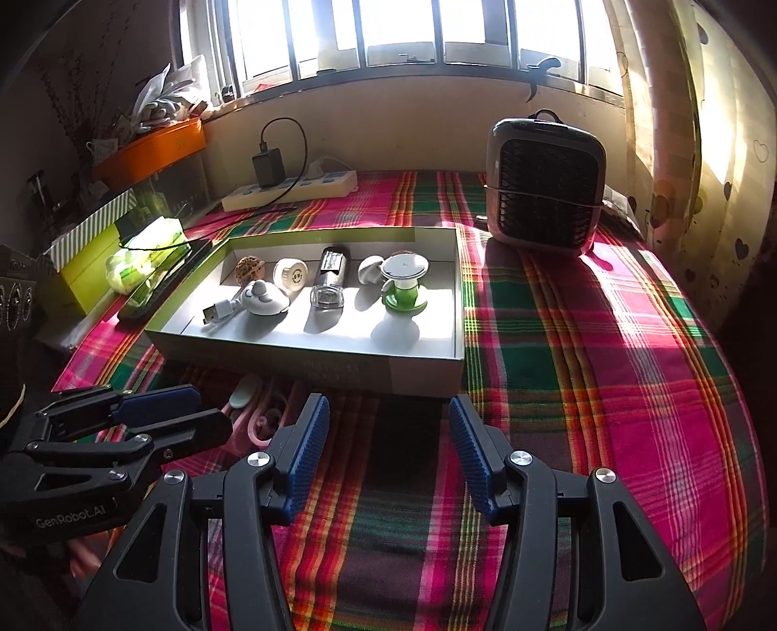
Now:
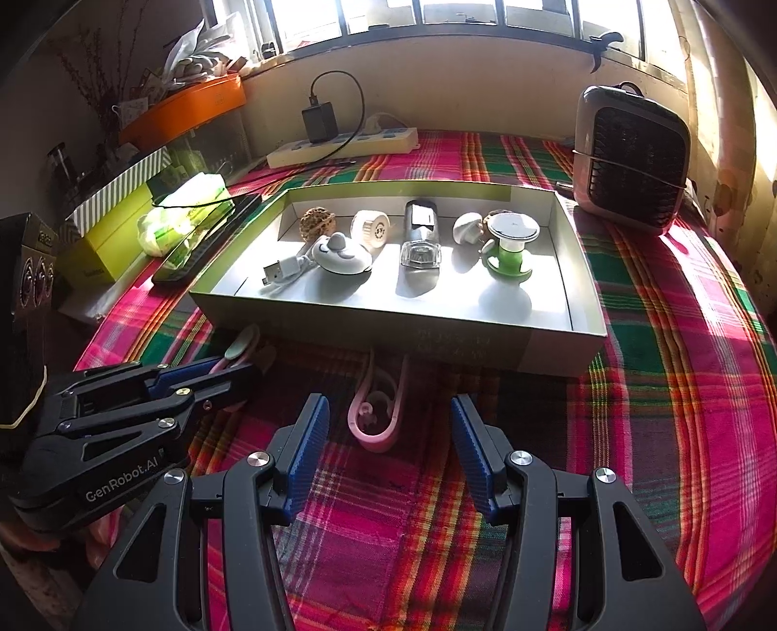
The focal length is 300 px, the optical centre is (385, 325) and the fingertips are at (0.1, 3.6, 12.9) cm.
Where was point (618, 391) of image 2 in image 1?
[497, 409]
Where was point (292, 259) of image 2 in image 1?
[226, 302]
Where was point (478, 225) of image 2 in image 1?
[378, 267]
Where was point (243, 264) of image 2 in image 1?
[190, 306]
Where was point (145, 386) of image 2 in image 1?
[110, 409]
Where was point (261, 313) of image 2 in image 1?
[200, 349]
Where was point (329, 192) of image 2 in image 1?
[264, 241]
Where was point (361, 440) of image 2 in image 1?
[256, 445]
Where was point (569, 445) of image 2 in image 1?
[440, 458]
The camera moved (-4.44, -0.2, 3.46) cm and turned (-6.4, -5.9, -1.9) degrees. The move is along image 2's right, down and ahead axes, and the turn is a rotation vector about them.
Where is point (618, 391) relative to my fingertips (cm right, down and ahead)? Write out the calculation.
Same point in image 1: (497, 409)
Lens distortion: too large to triangulate
Depth ≈ 12.1 cm
Right of the camera ≈ 12.4 cm
Down from the camera ≈ 3.5 cm
From the fingertips = (right, down, depth) − fingertips = (12.4, 3.5, 12.1) − (0.1, 3.6, 12.9) = (12.3, -0.1, -0.8) cm
Would closing now pinch that exact spot? no
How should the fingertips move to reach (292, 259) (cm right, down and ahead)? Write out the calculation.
Same point in image 1: (226, 302)
Lens distortion: too large to triangulate
Depth ≈ 20.6 cm
Right of the camera ≈ -6.8 cm
Down from the camera ≈ -4.8 cm
From the fingertips = (right, down, depth) − fingertips = (-6.8, -4.8, 20.6) − (0.1, 3.6, 12.9) = (-6.9, -8.4, 7.7) cm
Would closing now pinch that exact spot? no
